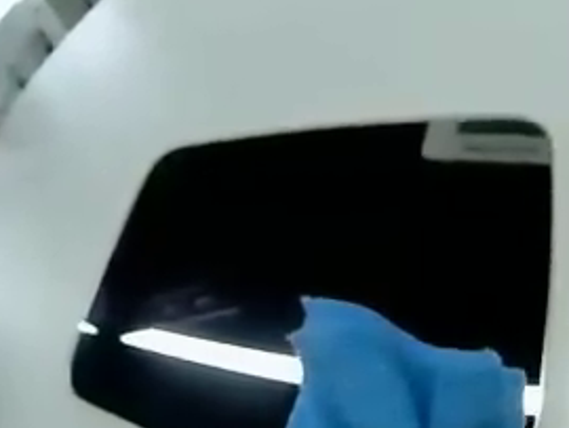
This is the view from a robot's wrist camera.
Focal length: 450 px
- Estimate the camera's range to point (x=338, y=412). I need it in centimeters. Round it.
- 11 cm
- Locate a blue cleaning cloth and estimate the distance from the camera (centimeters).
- (x=388, y=395), 11 cm
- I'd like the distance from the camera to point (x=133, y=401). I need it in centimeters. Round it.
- 19 cm
